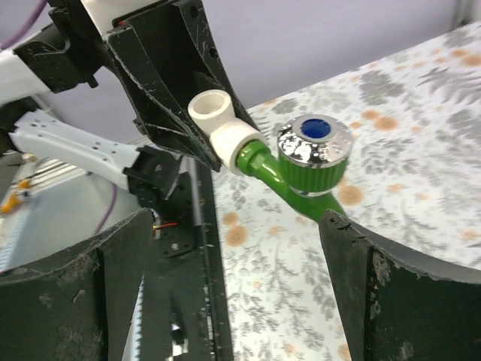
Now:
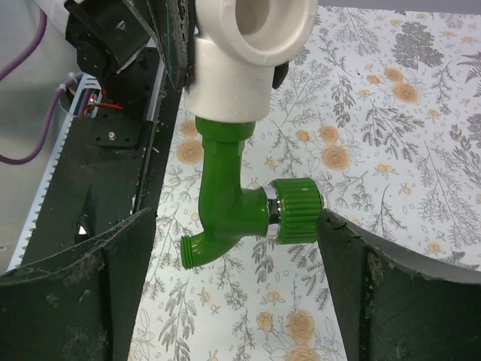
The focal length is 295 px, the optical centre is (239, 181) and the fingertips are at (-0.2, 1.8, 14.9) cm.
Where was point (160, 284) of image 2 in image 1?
[248, 350]
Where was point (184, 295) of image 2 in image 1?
[270, 353]
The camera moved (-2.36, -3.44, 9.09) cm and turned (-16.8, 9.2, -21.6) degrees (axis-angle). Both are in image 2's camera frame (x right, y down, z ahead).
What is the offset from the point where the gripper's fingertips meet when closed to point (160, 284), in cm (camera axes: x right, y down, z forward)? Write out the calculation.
Match in image 1: (248, 350)
Lens distortion: small
Corrected for the turn = (248, 350) rotated by (16.8, -9.2, 21.6) degrees = (160, 237)
Shift in y = 237 - 284 = -47 px
Pixels from centre = 237 - 181 = 56 px
Depth = (focal length × move down - pixels from centre × move ahead) / shift = (295 × (-3.44) - 56 × 9.09) / (-47) = (-1014.8 - 509.04) / (-47) = -1523.84 / (-47) = 32.4 cm
Right of the camera = (x - centre x) × depth / focal length = (160 - 239) × 32.4 / 295 = -8.7 cm
Down from the camera = (y - centre y) × depth / focal length = (284 - 181) × 32.4 / 295 = 11.3 cm
From the fingertips = (right, down, depth) - fingertips = (-8.7, 11.3, 32.4) - (-0.2, 1.8, 14.9) = (-8.5, 9.5, 17.5) cm
If I closed now, would that point be between the fingertips? no
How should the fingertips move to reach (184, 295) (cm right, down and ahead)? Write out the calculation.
Match in image 1: (270, 353)
Lens distortion: small
Corrected for the turn = (270, 353) rotated by (16.8, -9.2, 21.6) degrees = (179, 245)
Shift in y = 245 - 295 = -50 px
Pixels from centre = 245 - 181 = 64 px
Depth = (focal length × move down - pixels from centre × move ahead) / shift = (295 × (-3.44) - 64 × 9.09) / (-50) = (-1014.8 - 581.76) / (-50) = -1596.56 / (-50) = 31.9 cm
Right of the camera = (x - centre x) × depth / focal length = (184 - 239) × 31.9 / 295 = -5.9 cm
Down from the camera = (y - centre y) × depth / focal length = (295 - 181) × 31.9 / 295 = 12.3 cm
From the fingertips = (right, down, depth) - fingertips = (-5.9, 12.3, 31.9) - (-0.2, 1.8, 14.9) = (-5.7, 10.5, 17.0) cm
If I closed now, would that point be between the fingertips? no
